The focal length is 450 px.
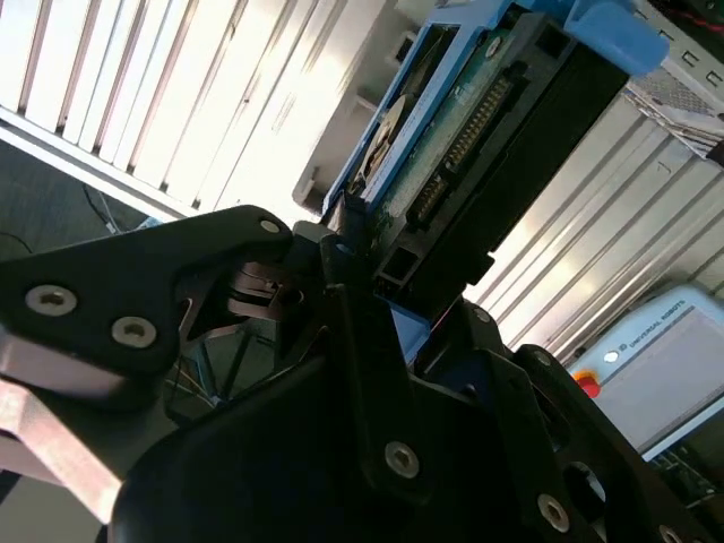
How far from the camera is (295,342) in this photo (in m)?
0.113

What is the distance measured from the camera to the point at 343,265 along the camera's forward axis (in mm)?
115

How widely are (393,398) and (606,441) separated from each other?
0.060m

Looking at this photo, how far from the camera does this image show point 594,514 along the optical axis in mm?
96

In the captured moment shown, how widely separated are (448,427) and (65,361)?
0.066 metres

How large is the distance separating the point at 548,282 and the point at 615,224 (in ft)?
0.332

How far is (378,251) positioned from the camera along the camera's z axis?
12.6 cm

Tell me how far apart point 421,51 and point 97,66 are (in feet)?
1.315

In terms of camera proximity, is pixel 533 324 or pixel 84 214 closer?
pixel 533 324

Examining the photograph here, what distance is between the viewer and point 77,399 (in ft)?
0.220

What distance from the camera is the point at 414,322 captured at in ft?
0.406

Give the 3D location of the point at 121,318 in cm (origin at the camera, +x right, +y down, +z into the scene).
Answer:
(-3.9, 0.8, 7.2)

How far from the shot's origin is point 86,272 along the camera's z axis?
76 millimetres

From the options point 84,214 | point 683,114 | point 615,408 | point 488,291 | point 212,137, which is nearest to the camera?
point 683,114

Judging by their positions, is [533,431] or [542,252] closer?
[533,431]

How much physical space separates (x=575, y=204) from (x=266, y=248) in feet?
1.590

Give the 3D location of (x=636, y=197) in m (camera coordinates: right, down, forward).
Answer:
(0.312, -0.080, 0.502)

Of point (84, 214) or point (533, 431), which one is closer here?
point (533, 431)

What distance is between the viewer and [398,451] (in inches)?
2.81

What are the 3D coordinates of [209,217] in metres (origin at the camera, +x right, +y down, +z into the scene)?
(-0.036, -0.012, 0.106)

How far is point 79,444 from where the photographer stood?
0.207 ft

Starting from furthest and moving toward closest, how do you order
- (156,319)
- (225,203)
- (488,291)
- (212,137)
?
(488,291) > (225,203) > (212,137) > (156,319)

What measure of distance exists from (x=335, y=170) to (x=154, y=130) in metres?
0.199
